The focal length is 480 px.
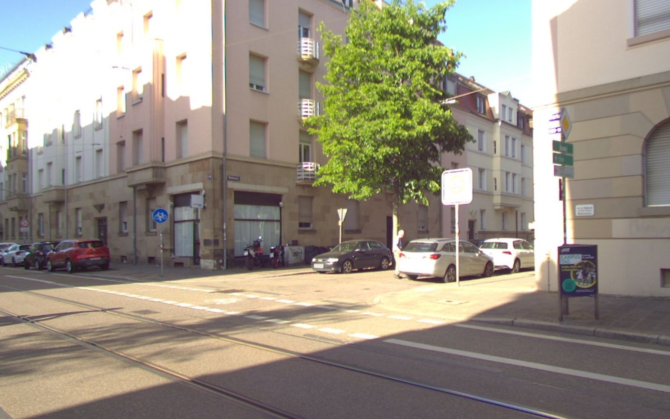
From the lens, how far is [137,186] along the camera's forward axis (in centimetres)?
2670

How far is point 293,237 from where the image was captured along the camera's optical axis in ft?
83.8

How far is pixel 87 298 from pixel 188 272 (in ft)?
27.6

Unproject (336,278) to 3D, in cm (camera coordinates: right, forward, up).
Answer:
(7, 1715, -242)

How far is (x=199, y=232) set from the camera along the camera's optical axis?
2303 centimetres

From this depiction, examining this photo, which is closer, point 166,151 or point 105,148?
point 166,151

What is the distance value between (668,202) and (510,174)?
114 feet

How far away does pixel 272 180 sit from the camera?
24698 millimetres

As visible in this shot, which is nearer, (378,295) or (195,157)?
(378,295)

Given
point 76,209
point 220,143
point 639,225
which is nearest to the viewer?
point 639,225

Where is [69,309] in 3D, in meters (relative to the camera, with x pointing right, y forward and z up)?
(-5.74, 10.65, -2.12)

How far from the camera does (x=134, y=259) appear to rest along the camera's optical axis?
91.2ft

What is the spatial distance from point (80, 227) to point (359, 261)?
2363 centimetres

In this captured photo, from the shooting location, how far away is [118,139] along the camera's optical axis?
2966 centimetres

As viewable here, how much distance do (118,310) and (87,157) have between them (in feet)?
87.2

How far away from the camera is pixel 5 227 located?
48.8 metres

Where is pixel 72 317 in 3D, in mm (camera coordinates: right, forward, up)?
(-5009, 9405, -2017)

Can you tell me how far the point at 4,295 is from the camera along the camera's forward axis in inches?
539

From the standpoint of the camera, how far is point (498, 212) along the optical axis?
42722mm

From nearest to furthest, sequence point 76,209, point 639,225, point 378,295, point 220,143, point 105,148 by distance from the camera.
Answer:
point 639,225
point 378,295
point 220,143
point 105,148
point 76,209

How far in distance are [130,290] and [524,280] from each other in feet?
39.2

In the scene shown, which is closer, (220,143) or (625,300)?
(625,300)

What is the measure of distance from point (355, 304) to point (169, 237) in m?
16.9
